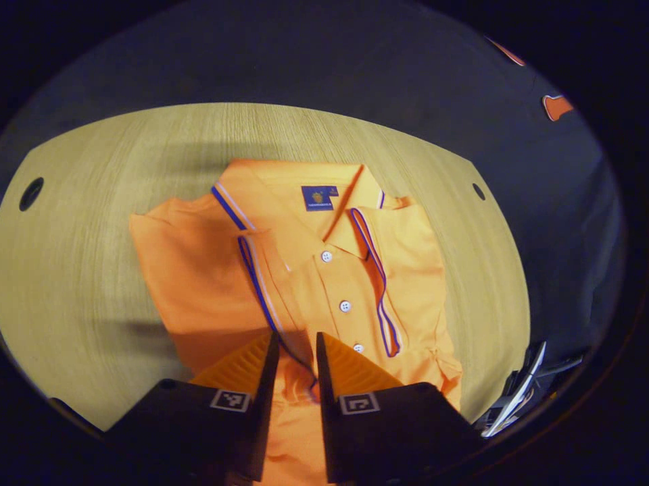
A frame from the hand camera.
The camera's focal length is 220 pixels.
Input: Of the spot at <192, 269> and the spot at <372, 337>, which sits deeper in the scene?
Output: The spot at <372, 337>.
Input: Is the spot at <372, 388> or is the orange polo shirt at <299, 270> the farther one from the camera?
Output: The orange polo shirt at <299, 270>.
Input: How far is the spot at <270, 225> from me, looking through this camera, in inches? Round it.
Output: 7 in.
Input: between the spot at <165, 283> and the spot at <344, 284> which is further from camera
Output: The spot at <344, 284>.
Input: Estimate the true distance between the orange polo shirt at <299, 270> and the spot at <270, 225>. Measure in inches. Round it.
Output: 2 in.
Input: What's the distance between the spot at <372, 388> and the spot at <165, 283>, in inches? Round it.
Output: 6 in.
